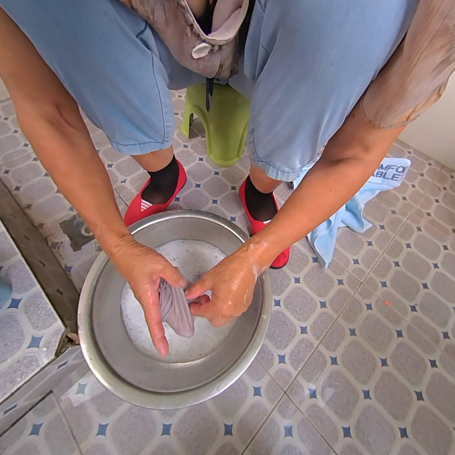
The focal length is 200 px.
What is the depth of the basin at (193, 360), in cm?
39.7
